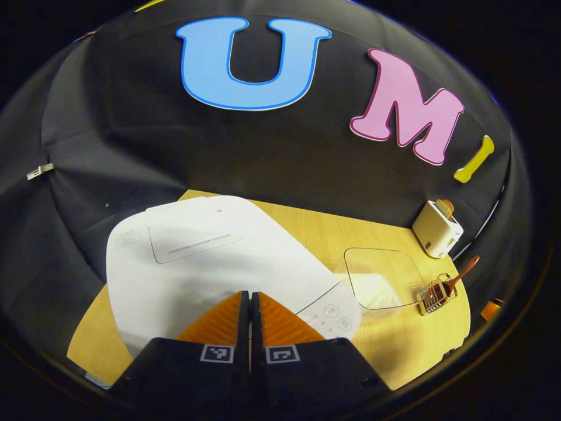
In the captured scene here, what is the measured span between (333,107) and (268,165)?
24.4 cm

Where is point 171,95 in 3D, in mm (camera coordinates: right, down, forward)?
(-239, -315, 307)

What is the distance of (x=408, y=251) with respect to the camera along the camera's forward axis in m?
0.57

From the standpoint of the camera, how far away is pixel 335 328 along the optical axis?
139 millimetres

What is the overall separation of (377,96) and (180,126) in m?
0.48

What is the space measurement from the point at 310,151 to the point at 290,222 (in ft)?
0.84

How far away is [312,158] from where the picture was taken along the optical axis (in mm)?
464

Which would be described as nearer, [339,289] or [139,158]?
[339,289]

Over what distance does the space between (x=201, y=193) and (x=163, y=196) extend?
155 millimetres

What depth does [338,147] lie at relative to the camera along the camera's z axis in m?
0.43

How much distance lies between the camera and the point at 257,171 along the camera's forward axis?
51.0 cm

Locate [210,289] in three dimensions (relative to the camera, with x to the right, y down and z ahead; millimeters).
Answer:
(-65, 86, 155)

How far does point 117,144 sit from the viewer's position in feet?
1.24

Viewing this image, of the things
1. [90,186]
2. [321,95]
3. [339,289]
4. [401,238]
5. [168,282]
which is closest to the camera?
[168,282]

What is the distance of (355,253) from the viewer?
14.25 inches

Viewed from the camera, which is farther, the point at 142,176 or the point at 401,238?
the point at 401,238

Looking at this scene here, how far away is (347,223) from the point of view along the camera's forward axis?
0.64m

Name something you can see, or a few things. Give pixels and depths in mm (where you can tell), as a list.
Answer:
- toaster (437, 227)
- round control buttons (332, 312): 154 mm
- container (382, 277): 418 mm
- white rice cooker (204, 262): 178 mm
